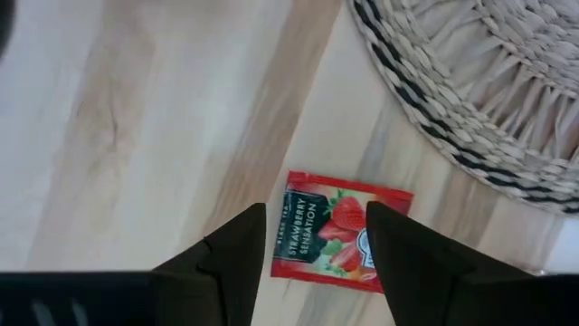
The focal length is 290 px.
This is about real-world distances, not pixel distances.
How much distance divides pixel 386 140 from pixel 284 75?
71 millimetres

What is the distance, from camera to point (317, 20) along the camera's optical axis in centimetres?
16.9

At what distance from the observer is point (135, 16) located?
170mm

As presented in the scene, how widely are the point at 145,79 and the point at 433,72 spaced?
0.551 feet

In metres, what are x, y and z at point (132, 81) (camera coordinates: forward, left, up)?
(0.172, 0.094, 0.051)

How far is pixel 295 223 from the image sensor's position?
0.571ft

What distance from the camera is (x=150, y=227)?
0.584ft

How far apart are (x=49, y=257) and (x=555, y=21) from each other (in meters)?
0.33

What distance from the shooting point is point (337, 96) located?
17.2 cm

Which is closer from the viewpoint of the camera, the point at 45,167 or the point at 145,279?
the point at 145,279

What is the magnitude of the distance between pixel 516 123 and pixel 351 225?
4.43 inches

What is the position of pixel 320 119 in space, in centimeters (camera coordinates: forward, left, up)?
(17.3, -1.7, 2.8)

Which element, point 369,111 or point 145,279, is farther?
point 369,111

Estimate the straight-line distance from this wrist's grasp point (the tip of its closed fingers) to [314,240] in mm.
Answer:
70

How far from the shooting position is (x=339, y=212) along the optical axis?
174mm

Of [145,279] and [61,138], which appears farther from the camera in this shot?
[61,138]

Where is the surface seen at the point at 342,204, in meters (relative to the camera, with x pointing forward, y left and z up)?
(0.174, -0.030, -0.022)

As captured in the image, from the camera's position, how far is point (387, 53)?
0.17 m

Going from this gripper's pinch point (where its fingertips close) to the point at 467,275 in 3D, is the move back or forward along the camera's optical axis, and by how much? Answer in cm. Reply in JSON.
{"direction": "back", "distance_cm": 5.3}

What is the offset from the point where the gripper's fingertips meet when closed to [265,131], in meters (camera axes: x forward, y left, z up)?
(0.064, 0.025, 0.040)

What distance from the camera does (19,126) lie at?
174 mm

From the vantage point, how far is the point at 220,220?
0.583 ft

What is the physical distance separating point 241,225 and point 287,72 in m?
0.11

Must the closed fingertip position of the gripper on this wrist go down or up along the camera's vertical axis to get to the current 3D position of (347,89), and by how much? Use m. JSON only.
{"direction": "up", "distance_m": 0.064}

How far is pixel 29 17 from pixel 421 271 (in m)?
0.24
